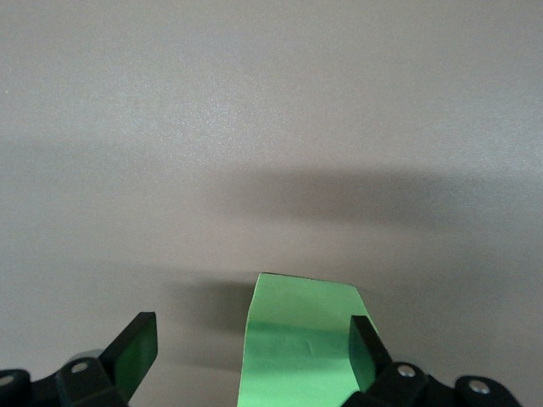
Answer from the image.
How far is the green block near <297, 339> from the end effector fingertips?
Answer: 2.7 centimetres
